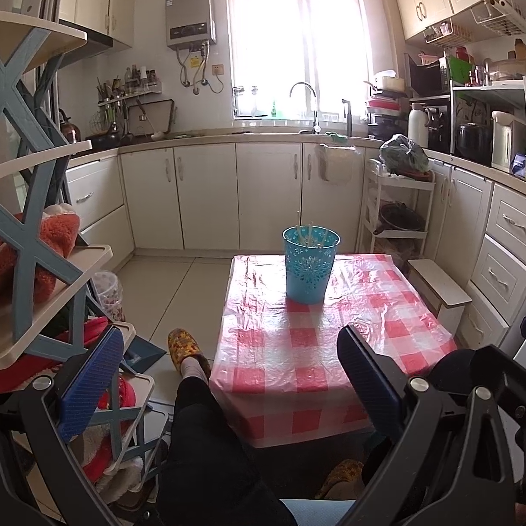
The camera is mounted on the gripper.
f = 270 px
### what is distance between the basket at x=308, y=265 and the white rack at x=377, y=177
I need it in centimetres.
Approximately 88.9 centimetres.

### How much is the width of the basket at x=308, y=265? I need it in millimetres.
Approximately 110 millimetres.

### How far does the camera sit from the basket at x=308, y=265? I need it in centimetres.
Approximately 57.0 centimetres.

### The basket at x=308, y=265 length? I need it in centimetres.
Approximately 18.6 centimetres.

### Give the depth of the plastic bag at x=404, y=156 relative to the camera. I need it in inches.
Approximately 40.2 inches.

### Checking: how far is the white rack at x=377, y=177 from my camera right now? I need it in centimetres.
Approximately 113.3 centimetres.

